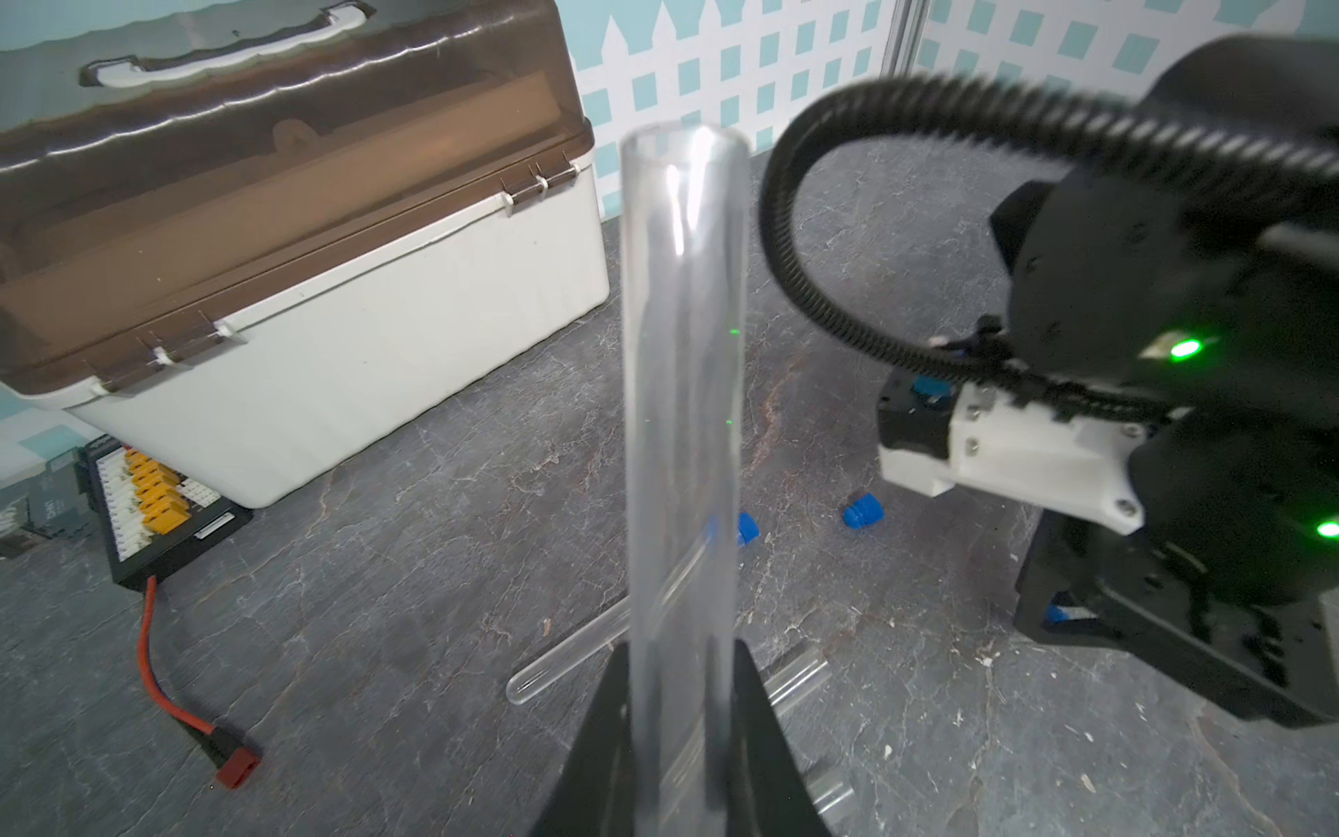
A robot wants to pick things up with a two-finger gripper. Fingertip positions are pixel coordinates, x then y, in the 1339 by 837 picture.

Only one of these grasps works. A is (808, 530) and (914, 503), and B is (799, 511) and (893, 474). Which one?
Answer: A

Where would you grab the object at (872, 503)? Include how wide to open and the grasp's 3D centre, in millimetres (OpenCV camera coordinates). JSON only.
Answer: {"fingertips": [[807, 508], [918, 522]], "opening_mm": 67, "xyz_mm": [117, 65, 297]}

